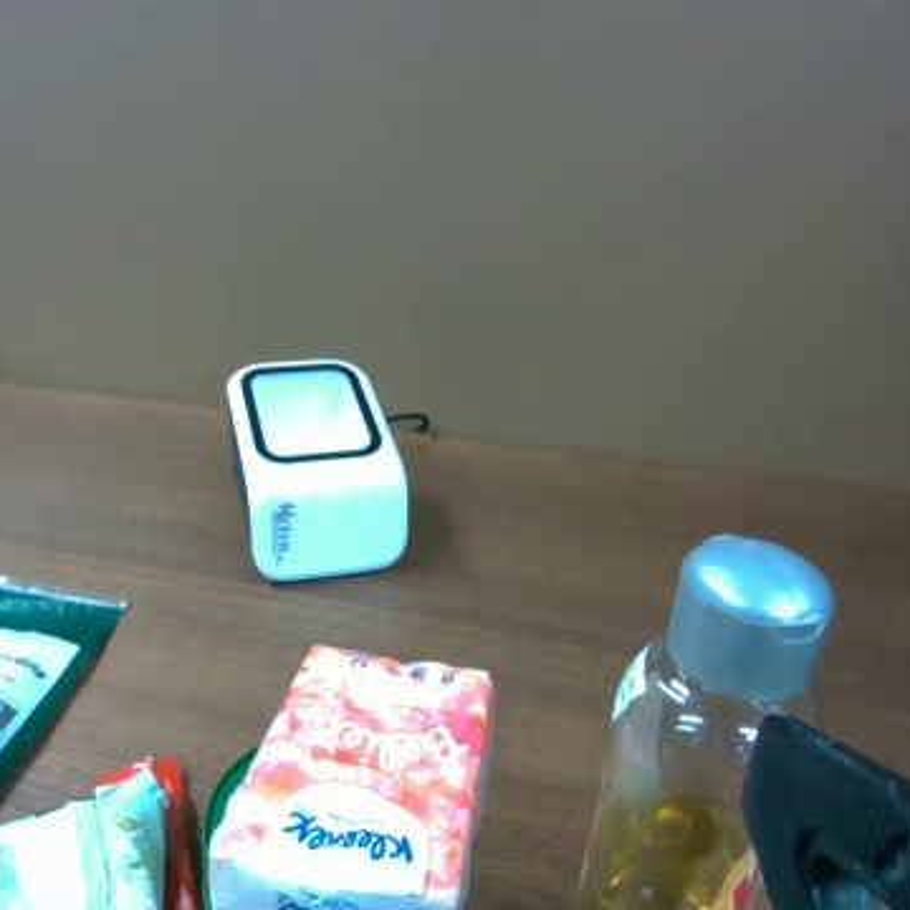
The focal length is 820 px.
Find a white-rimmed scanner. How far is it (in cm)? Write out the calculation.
Location: (317, 453)
Endpoints: (237, 477), (398, 457)
Size in the image = √((398 - 237)² + (477 - 457)²) = 162 px
Physical size ≈ 8.9 cm
Depth = focal length · physical size / size in the image = 820 · 8.9 / 162 = 45.0 cm
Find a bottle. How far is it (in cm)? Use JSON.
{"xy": [721, 673], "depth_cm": 17.6}
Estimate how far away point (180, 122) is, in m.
0.59
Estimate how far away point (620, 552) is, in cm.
49.0
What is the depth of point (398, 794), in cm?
18.2
